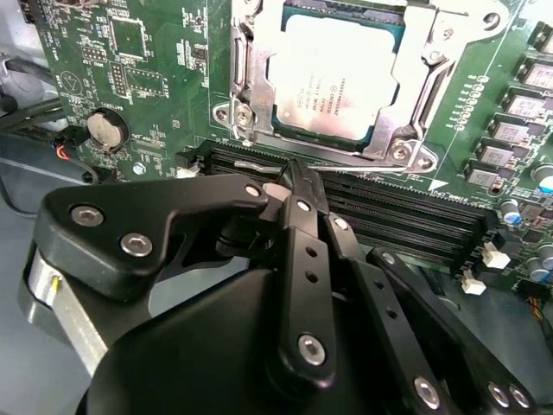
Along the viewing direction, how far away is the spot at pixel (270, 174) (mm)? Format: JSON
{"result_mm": 170}
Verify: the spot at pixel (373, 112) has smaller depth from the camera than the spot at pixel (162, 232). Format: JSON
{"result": false}
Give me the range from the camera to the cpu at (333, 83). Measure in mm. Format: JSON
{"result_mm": 131}
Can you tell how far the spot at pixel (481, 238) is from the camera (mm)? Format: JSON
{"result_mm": 149}
